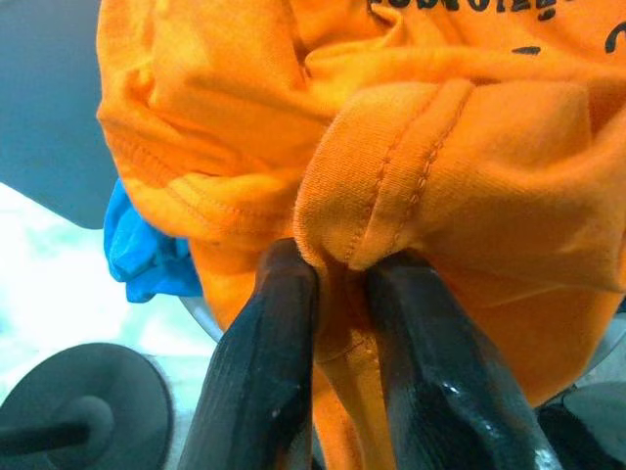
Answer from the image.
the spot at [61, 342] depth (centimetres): 73.6
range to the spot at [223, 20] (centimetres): 9.2
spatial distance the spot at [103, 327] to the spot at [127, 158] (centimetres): 74.0
